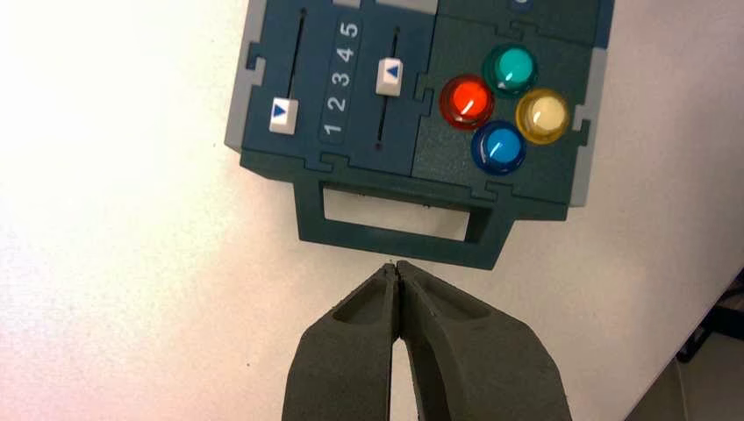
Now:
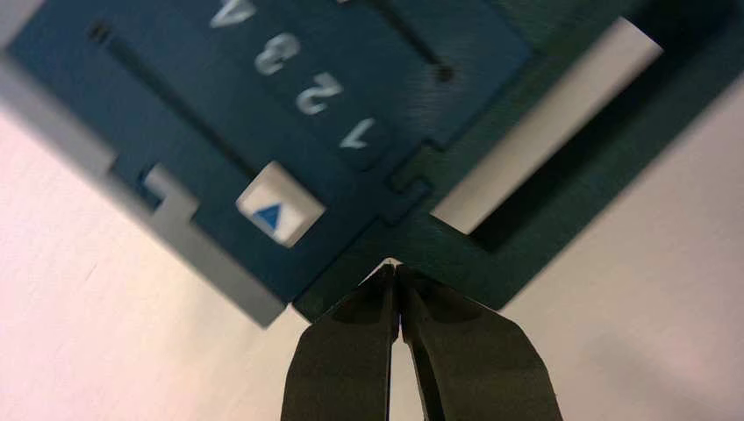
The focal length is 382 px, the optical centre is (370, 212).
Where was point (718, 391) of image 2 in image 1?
[593, 339]
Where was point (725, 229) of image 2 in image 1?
[608, 225]
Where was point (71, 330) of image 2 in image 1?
[182, 181]
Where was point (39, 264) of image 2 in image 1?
[179, 134]
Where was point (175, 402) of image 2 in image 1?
[231, 249]
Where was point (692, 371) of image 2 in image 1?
[578, 319]
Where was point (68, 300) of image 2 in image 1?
[188, 161]
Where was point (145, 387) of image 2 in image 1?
[214, 233]
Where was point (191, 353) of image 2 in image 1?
[253, 218]
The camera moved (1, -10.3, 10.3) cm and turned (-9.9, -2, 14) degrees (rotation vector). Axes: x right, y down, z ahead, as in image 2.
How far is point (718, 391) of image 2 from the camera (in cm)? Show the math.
Same point in image 1: (593, 339)
Lens distortion: small
With the camera's turn undone = (593, 339) rotated by (9.9, 2, -14) degrees = (620, 214)
Shift in y = 214 - 391 = -177 px
Pixels from centre = 214 - 212 = 2 px
Depth = (focal length · move down - pixels from centre · move ahead) / shift = (382 · (-10.3) - 2 · 10.3) / (-177) = (-3934.6 - 20.6) / (-177) = -3955.2 / (-177) = 22.3 cm
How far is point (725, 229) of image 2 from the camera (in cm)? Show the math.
Same point in image 1: (608, 225)
Lens distortion: small
With the camera's turn undone = (608, 225) rotated by (9.9, 2, -14) degrees = (620, 96)
Shift in y = 96 - 229 = -133 px
Pixels from centre = 96 - 212 = -116 px
Depth = (focal length · move down - pixels from centre · move ahead) / shift = (382 · (-10.3) - (-116) · 10.3) / (-133) = (-3934.6 - (-1194.8)) / (-133) = -2739.8 / (-133) = 20.6 cm
